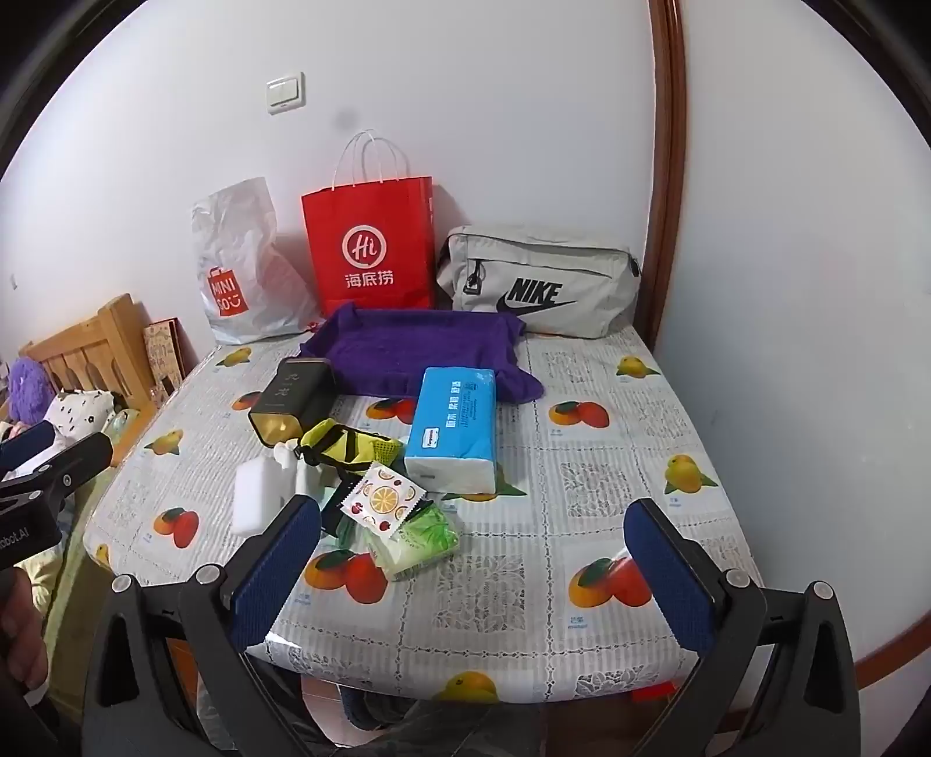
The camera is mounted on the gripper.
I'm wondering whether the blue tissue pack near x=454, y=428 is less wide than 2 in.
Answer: no
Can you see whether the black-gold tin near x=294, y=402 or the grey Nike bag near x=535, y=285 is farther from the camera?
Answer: grey Nike bag
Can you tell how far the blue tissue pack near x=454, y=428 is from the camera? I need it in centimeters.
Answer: 36.4
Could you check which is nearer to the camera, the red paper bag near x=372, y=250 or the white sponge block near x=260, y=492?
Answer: white sponge block
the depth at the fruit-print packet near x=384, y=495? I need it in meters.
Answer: 0.326
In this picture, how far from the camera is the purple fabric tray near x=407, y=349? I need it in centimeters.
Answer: 59.7
